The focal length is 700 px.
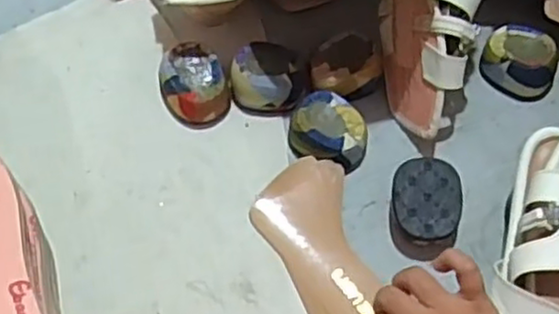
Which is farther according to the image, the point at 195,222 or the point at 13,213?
the point at 195,222

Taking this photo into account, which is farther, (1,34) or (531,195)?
(1,34)

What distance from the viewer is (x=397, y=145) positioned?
568 mm

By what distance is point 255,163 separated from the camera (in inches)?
22.03

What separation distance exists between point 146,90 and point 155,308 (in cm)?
17.7

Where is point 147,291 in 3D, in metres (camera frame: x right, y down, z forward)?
(-0.094, 0.096, 0.518)

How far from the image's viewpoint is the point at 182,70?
0.550 m

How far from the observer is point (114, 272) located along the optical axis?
52.5 cm

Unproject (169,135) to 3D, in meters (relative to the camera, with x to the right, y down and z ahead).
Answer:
(-0.086, -0.018, 0.564)

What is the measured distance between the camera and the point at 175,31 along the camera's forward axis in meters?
0.611

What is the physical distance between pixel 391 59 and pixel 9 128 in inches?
12.21

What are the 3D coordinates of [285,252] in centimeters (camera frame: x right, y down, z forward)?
(0.5, 7.0, 52.1)

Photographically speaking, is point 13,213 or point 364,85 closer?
point 13,213

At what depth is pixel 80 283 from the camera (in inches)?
20.55

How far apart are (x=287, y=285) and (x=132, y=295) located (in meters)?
0.111

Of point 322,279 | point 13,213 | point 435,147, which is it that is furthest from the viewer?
point 435,147

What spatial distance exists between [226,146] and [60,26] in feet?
0.611

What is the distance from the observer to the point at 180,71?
1.803 ft

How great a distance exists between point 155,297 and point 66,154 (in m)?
0.139

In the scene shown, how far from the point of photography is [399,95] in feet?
1.840

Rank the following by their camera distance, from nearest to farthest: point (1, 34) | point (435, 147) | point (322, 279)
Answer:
point (322, 279) → point (435, 147) → point (1, 34)

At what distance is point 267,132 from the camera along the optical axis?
573 mm

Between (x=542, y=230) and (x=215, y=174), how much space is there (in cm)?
24.6
